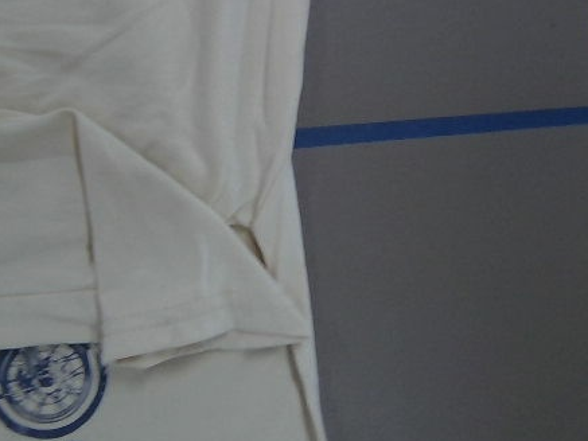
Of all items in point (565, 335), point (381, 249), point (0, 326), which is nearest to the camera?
point (0, 326)

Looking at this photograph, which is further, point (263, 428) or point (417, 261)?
point (417, 261)

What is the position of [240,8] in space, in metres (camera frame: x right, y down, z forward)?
(-0.026, -0.104, 0.303)

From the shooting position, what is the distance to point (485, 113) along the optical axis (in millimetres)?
338

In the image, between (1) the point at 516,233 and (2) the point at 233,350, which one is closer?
(2) the point at 233,350

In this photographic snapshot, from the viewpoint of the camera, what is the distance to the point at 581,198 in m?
0.355

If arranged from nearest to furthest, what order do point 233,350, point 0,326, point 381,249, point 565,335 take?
point 0,326 → point 233,350 → point 381,249 → point 565,335

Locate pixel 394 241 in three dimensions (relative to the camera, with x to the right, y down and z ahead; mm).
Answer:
(52, 11, 325)

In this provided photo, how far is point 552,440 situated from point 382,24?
245mm

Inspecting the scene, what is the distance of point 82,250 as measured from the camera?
286 mm

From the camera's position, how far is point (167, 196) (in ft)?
0.964

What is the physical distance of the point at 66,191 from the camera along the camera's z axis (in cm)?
28.3

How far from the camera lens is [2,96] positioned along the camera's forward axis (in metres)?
0.275

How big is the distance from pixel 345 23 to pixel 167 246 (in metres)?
0.144

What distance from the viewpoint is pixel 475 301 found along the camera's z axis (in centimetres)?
33.8

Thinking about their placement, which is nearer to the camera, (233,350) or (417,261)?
(233,350)

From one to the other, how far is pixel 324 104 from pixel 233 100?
0.154 ft

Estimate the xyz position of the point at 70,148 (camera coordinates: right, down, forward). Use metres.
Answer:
(-0.100, -0.032, 0.281)

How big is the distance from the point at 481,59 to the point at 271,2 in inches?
4.68

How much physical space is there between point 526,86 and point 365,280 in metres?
0.142

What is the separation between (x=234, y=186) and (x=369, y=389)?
124 mm

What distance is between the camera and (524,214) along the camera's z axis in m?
0.345

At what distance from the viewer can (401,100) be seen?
0.325m
